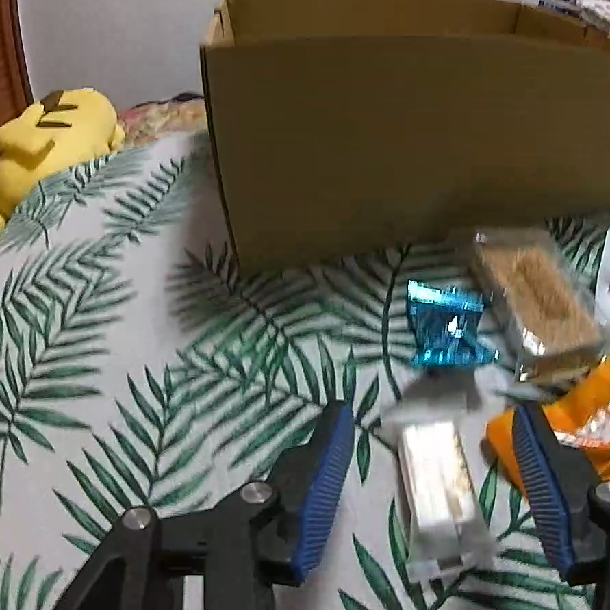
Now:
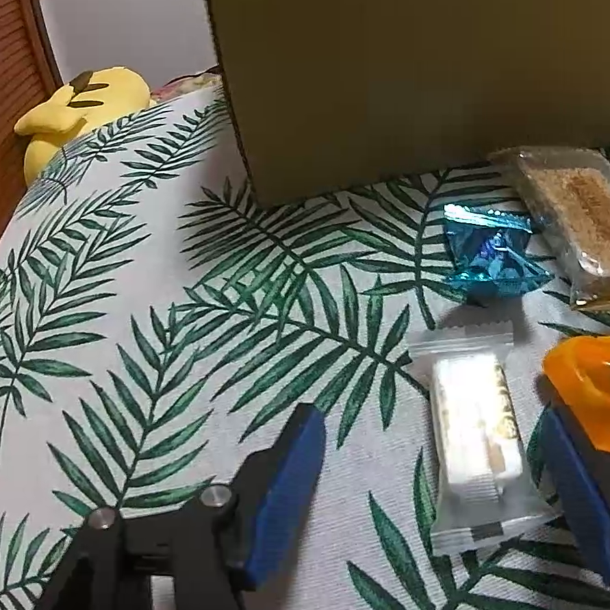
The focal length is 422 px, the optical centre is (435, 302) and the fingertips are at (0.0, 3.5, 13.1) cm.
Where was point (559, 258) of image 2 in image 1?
[506, 332]
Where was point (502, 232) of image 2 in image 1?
[458, 315]
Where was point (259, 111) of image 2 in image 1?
[249, 190]
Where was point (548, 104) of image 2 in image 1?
[503, 186]
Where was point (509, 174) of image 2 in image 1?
[465, 253]
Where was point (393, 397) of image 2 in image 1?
[368, 456]
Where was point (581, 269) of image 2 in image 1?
[525, 346]
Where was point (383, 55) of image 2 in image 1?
[358, 148]
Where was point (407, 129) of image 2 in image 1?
[376, 210]
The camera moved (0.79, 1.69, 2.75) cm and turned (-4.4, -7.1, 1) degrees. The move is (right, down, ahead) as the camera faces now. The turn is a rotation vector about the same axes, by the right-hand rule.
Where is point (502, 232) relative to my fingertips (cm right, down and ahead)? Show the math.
Match in image 1: (458, 315)
Lens distortion: small
With the camera's turn undone = (458, 315) rotated by (4.4, 7.1, -1) degrees = (511, 282)
Shift in y = 282 − 232 = 50 px
Pixels from centre = 282 − 302 = -20 px
Depth = (focal length × move down − pixels from centre × move ahead) / shift = (422 × 1.69 − (-20) × 2.75) / 50 = (713.18 − (-55)) / 50 = 768.18 / 50 = 15.4 cm
Right of the camera = (x − centre x) × depth / focal length = (502 − 435) × 15.4 / 422 = 2.4 cm
Down from the camera = (y − centre y) × depth / focal length = (232 − 302) × 15.4 / 422 = -2.6 cm
From the fingertips = (right, down, depth) − fingertips = (2.4, -2.6, 15.4) − (0.0, 3.5, 13.1) = (2.4, -6.1, 2.3) cm
Between the fingers? no
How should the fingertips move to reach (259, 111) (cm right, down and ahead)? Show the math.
Match in image 1: (249, 190)
Lens distortion: too large to triangulate
Depth ≈ 14.8 cm
Right of the camera ≈ -7.1 cm
Down from the camera ≈ -7.7 cm
From the fingertips = (right, down, depth) − fingertips = (-7.1, -7.7, 14.8) − (0.0, 3.5, 13.1) = (-7.1, -11.2, 1.7) cm
Between the fingers? no
